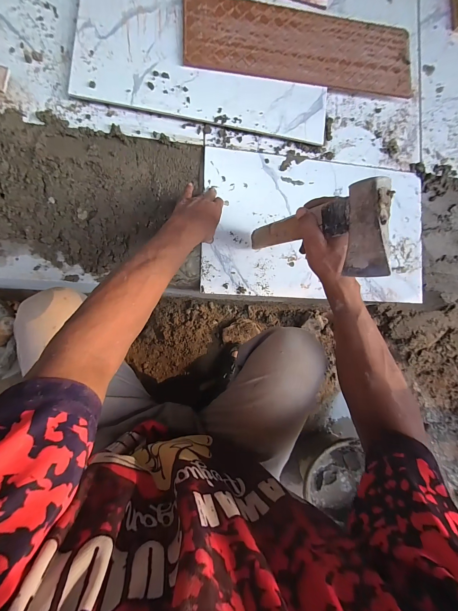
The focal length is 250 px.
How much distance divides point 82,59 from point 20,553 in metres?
0.693

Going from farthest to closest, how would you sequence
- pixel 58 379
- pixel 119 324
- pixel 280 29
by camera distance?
pixel 280 29 → pixel 119 324 → pixel 58 379

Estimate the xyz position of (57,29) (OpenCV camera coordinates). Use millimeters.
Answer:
(-328, -527, 480)

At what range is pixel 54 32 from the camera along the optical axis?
47.9cm

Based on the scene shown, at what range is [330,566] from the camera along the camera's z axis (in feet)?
0.631

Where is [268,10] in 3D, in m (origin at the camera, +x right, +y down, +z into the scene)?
(0.080, -0.598, 0.509)

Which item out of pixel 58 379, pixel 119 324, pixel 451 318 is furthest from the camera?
pixel 451 318

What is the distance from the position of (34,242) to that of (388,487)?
2.106ft

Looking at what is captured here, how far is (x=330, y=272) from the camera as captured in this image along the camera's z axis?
328 millimetres

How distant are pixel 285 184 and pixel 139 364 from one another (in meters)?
0.593

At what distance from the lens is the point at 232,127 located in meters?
0.509

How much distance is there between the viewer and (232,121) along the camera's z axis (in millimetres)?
499

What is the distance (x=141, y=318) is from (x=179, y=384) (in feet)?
1.593

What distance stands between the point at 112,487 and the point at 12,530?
0.097 m

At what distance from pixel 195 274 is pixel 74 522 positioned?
387 mm

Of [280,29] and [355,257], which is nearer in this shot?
[355,257]

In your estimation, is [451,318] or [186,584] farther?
[451,318]

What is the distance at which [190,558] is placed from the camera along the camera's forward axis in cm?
17.0

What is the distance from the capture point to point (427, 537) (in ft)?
0.692

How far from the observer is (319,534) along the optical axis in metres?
0.225

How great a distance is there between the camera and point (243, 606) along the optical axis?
162 mm

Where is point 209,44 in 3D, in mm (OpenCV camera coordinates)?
(-38, -508, 488)

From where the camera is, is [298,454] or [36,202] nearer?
[36,202]
